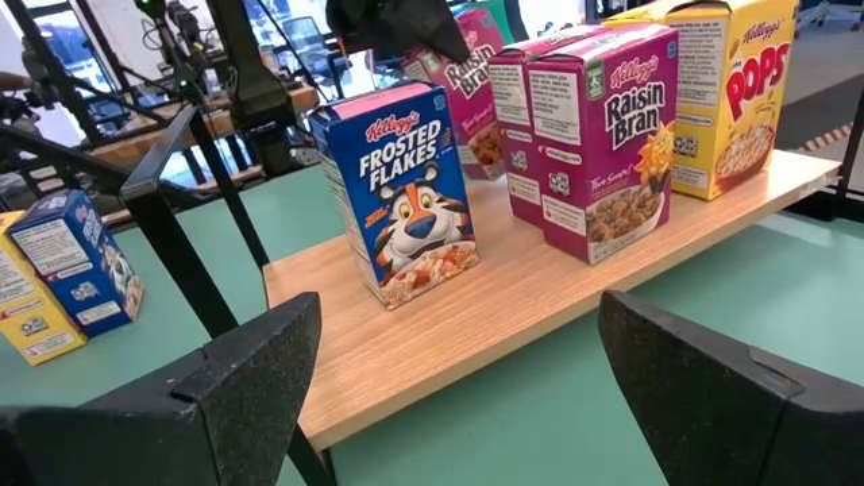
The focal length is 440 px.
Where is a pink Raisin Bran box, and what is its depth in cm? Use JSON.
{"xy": [604, 81], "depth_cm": 21.8}
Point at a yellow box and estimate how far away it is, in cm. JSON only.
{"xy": [736, 33], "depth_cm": 24.4}
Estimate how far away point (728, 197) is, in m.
0.295
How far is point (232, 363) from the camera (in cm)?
6.9
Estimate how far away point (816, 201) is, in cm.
31.4
